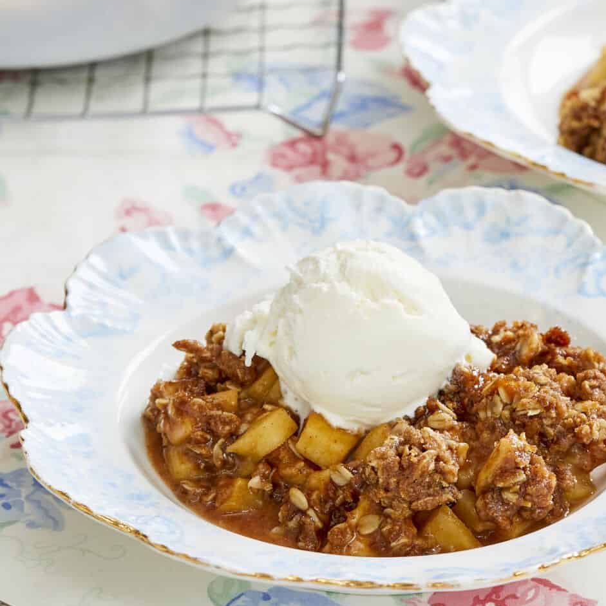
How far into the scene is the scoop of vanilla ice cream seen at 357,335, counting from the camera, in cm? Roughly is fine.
About 62 cm from the camera.
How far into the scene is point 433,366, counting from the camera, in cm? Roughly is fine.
About 63 cm from the camera.
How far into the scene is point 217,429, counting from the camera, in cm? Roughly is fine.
About 62 cm from the camera.
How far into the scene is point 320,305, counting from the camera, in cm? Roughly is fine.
About 63 cm from the camera.
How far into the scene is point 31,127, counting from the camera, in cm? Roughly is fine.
About 83 cm from the camera.
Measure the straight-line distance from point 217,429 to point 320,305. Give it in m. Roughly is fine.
Roughly 0.04 m in a straight line.
